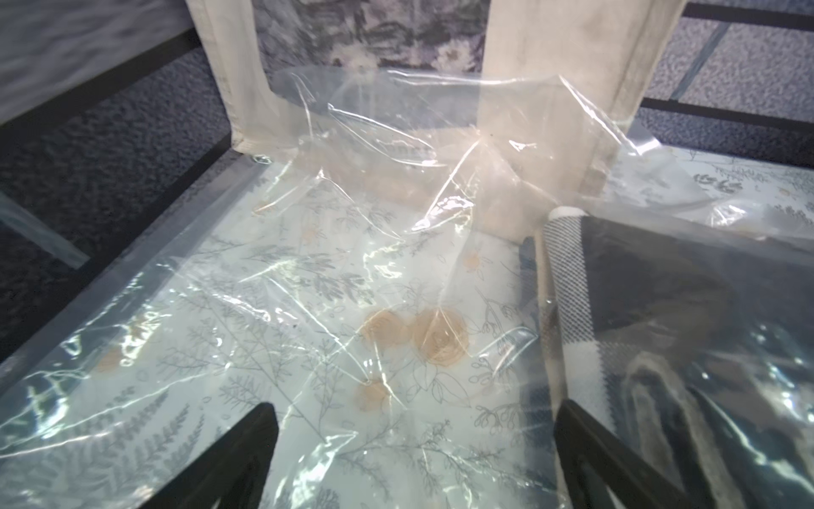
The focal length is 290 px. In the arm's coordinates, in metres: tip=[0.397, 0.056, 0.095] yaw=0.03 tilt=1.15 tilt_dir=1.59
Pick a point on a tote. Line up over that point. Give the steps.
Tote: pixel (550, 65)
Spot straight below the gripper: (407, 447)
Offset right in the image ≈ 0.074 m
Offset up in the image ≈ 0.149 m
Image right, in the arm's axes = (cos(yaw), sin(yaw)) = (cos(0.03), sin(0.03)) = (1.000, 0.030)
Image up, in the arm's axes = (-sin(yaw), cos(yaw)) = (-0.030, 1.000)
Move = offset right × image right + offset up × image up = 0.074 × (1.000, 0.030) + 0.149 × (-0.030, 1.000) = (0.070, 0.151) m
Goal = tip + move = (0.397, 0.056) + (0.070, 0.151) = (0.467, 0.207) m
Length of the move = √(0.070² + 0.151²) = 0.166 m
Lined up before moving (within 0.02 m)? 0.166 ≥ 0.02, so no
